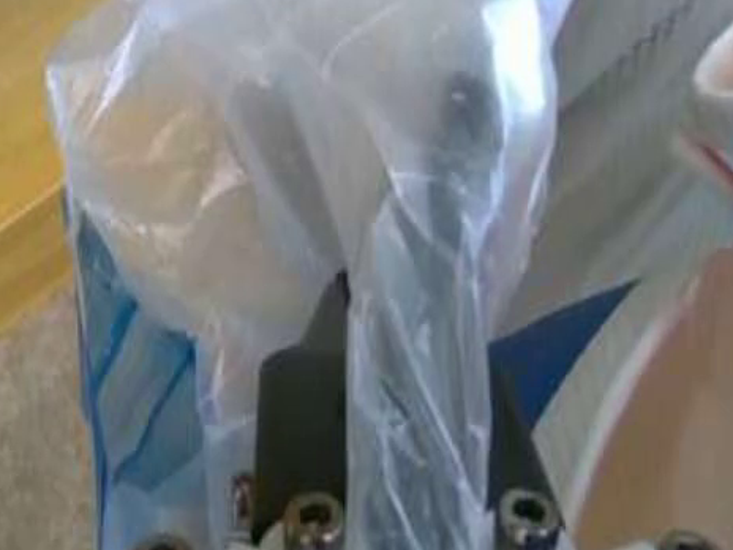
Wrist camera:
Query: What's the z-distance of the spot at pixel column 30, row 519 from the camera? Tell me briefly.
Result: That's 16.8 inches.
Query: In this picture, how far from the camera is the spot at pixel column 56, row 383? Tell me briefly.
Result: Around 18.1 inches.
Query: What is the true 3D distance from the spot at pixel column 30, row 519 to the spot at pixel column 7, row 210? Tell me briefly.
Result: ~5.3 inches
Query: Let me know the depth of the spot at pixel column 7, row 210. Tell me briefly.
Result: Around 16.0 inches.
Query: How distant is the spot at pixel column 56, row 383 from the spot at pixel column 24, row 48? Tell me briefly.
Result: Around 6.0 inches, point to point.
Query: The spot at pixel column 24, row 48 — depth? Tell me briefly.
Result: Its depth is about 17.6 inches.
